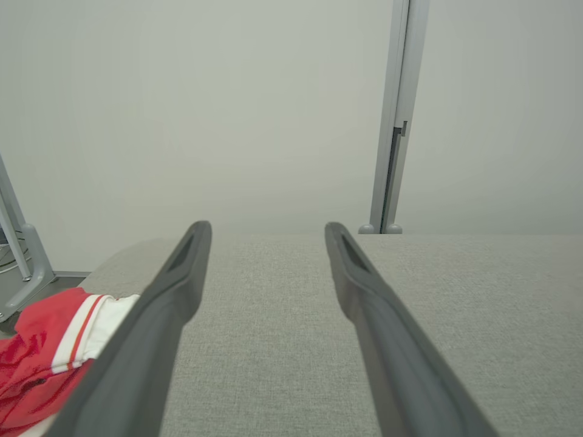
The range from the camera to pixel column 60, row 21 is 0.581 m.
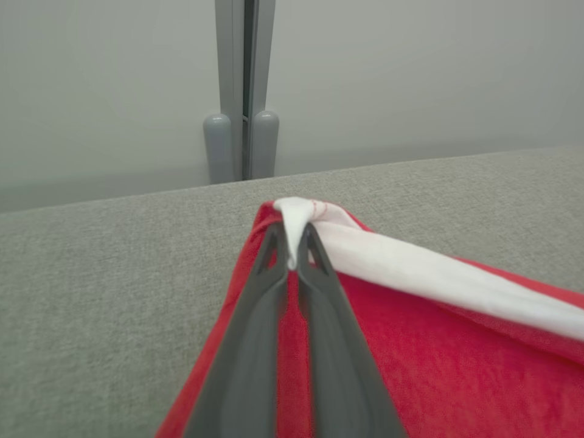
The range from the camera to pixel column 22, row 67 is 0.294 m.
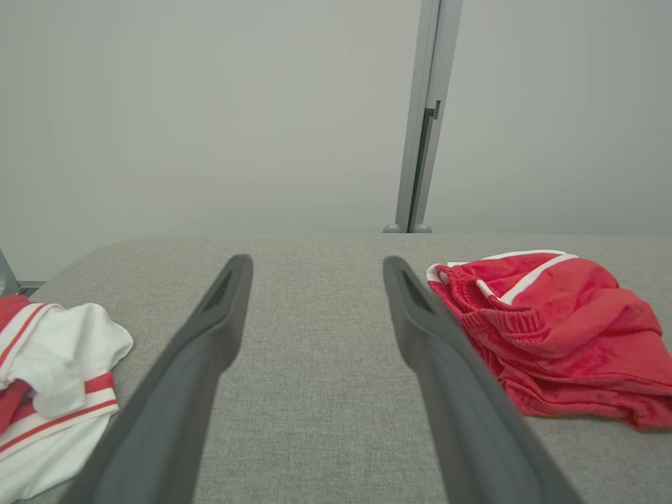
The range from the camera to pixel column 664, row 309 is 0.325 m.
